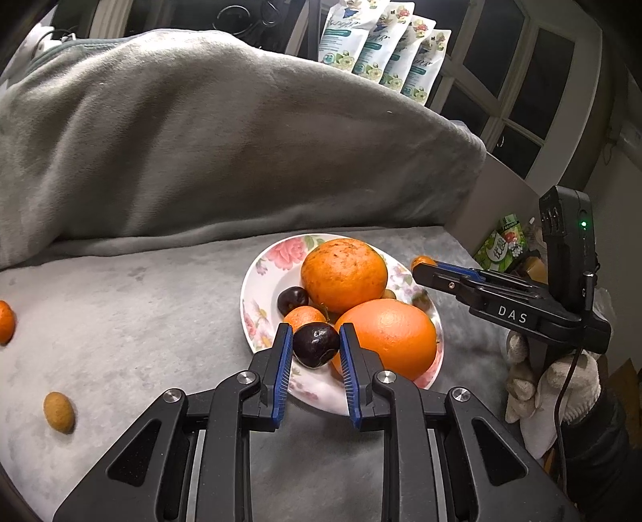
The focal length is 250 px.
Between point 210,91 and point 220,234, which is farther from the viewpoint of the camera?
point 220,234

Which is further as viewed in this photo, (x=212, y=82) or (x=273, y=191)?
(x=273, y=191)

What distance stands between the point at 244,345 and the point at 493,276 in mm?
228

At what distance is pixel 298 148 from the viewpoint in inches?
8.74

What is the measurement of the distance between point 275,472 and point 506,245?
2.604 feet

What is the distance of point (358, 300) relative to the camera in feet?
0.59

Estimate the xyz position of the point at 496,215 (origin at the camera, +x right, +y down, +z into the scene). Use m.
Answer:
(0.537, -0.152, 0.581)

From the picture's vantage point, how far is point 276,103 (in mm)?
177

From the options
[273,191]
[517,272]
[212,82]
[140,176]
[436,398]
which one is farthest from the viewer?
[517,272]

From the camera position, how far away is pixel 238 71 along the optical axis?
14.5 centimetres

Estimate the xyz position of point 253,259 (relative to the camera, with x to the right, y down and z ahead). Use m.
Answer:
(-0.064, -0.007, 0.243)

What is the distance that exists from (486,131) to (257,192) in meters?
2.02

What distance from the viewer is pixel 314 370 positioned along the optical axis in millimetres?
168

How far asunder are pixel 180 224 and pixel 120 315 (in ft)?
0.38

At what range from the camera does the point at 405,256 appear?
32.4 cm

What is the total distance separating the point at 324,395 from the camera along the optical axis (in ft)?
0.47

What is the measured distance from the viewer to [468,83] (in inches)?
38.60

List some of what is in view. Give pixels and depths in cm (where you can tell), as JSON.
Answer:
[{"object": "floral plate", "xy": [273, 257], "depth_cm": 21.4}, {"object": "tan oval fruit", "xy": [59, 411]}, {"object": "box", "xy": [505, 240], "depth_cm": 59.2}, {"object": "dark plum", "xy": [315, 344], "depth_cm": 11.6}]
